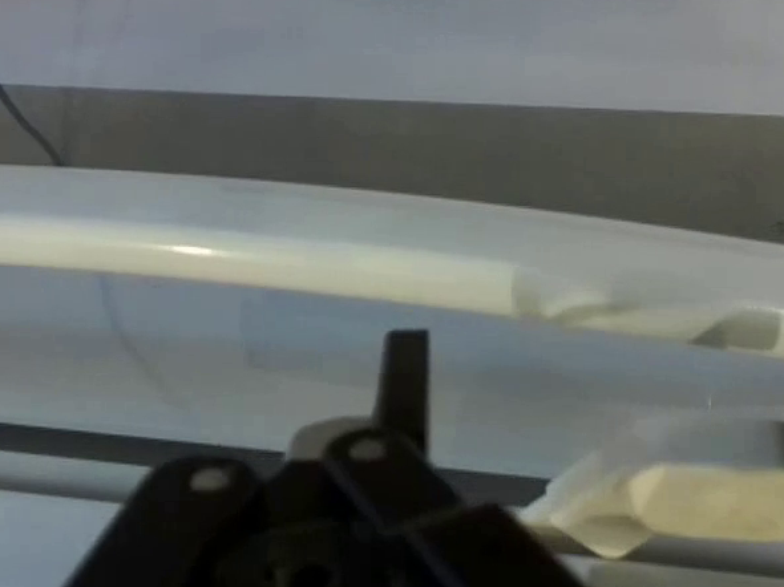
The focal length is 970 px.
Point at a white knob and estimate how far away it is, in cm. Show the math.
Location: (726, 505)
Edges: (661, 421), (673, 537)
Size in the image = √((673 − 661)² + (537 − 421)²) = 117 px
Actual size ≈ 1.9 cm
Distance = focal length × actual size ÷ size in the image = 970 × 1.9 ÷ 117 = 15.8 cm
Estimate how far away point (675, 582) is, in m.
0.175
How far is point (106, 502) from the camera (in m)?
0.205
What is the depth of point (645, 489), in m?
0.164
